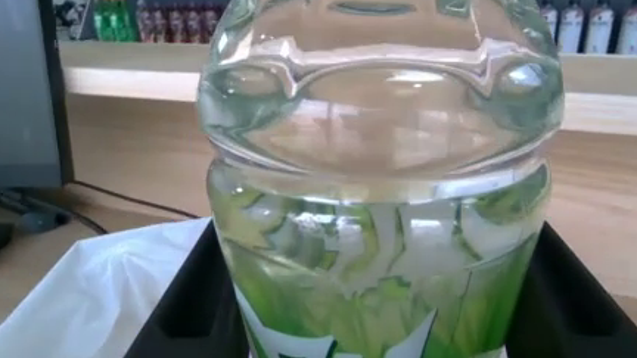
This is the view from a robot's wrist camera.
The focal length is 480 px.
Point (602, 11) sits 1407 millimetres from the camera.
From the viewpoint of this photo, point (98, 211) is 513 millimetres away.
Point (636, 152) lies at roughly 315 millimetres from the camera.
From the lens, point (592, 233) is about 347 millimetres away.
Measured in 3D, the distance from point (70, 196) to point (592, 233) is 509 millimetres.
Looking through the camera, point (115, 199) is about 513 millimetres away.
